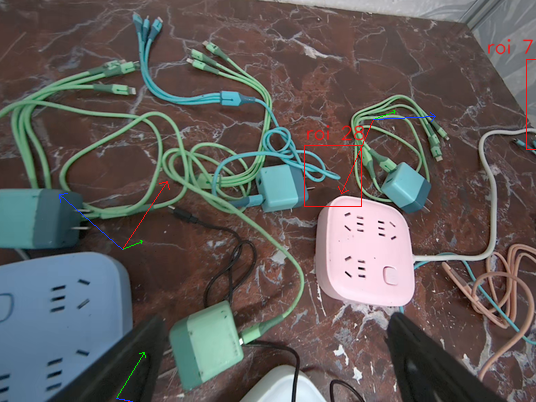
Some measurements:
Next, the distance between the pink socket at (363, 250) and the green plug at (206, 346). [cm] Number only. 15.9
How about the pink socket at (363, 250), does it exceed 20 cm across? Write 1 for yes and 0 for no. 0
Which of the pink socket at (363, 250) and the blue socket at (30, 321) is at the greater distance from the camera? pink socket
